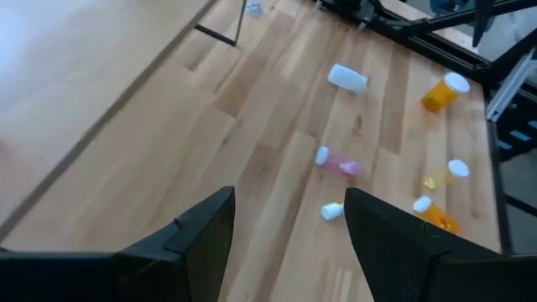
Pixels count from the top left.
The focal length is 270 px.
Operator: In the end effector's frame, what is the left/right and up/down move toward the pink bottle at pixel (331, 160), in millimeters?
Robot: right by 79; down by 92
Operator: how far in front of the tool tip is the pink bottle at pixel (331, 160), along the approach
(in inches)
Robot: 11.0
